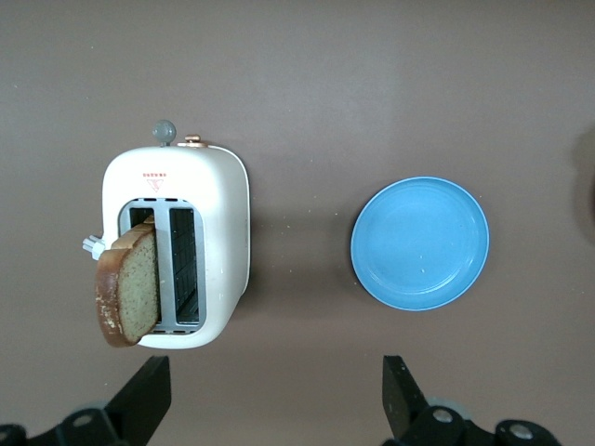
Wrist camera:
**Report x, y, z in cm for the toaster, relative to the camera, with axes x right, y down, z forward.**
(-11.2, -4.3, 36.0)

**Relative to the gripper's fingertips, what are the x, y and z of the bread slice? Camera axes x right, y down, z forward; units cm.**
(-14.7, -1.6, 16.1)

